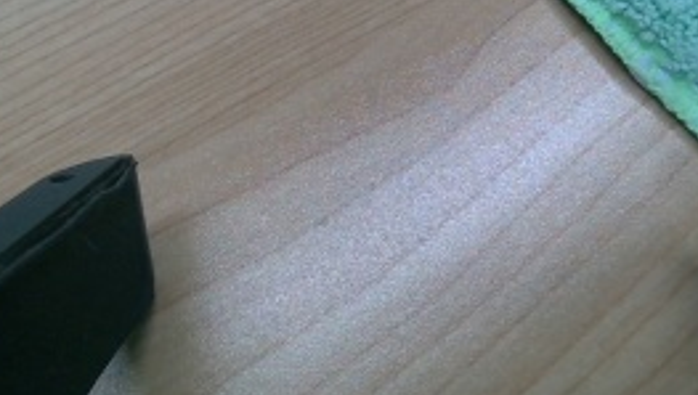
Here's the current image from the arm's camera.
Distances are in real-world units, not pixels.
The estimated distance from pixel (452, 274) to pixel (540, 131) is 1.3 inches.
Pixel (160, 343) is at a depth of 3.8 inches.
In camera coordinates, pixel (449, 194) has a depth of 4.0 inches.
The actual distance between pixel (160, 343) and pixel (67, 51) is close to 2.5 inches.
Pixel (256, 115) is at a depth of 4.3 inches.
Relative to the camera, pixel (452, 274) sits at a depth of 3.8 inches.
